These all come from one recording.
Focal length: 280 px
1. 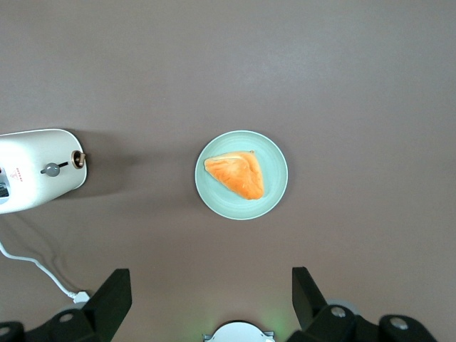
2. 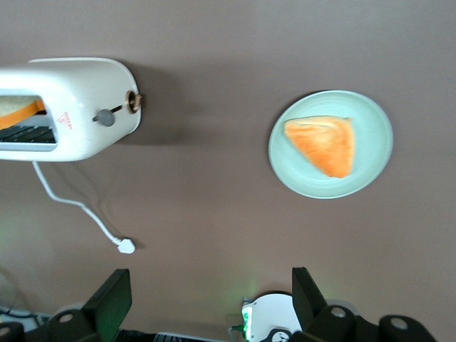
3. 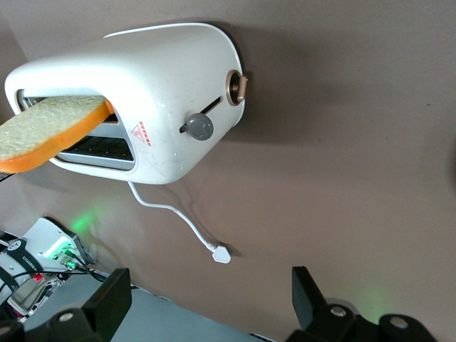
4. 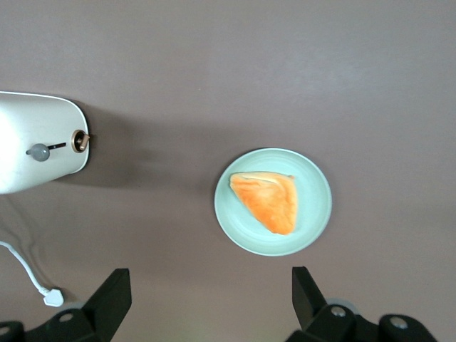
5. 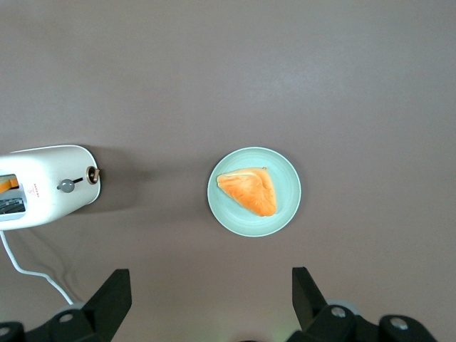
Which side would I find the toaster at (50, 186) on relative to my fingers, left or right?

Left.

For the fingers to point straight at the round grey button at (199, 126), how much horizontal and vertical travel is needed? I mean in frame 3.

Left: 1.7 centimeters, up: 8.1 centimeters.

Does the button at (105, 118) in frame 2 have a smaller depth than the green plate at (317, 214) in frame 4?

Yes.

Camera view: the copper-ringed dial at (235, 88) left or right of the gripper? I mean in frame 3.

Right.

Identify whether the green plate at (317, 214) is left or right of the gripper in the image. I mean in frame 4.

Right.

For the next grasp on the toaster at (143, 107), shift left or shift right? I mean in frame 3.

Left.

